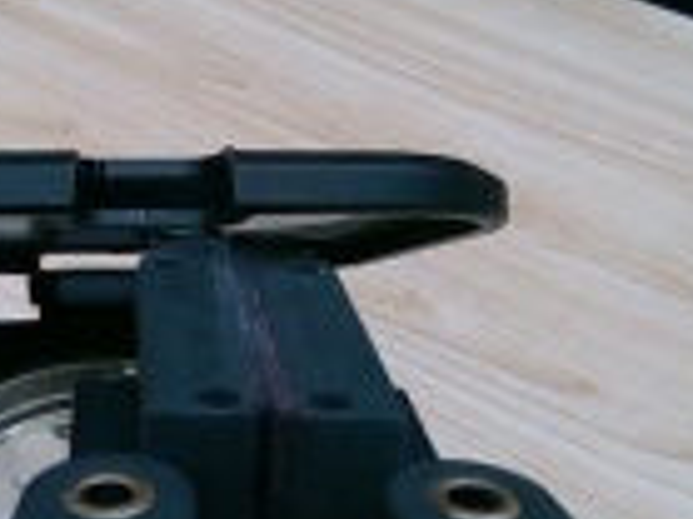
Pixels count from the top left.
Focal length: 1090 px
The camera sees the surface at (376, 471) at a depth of 79 mm.
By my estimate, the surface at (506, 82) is 411 mm from the camera.
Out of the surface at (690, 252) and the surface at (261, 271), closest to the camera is the surface at (261, 271).
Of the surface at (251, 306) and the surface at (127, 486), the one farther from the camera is the surface at (251, 306).
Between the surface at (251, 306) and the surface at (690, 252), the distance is 272 mm.
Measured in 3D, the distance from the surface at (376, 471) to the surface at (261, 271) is 30 mm.
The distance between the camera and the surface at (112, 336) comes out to 159 mm.
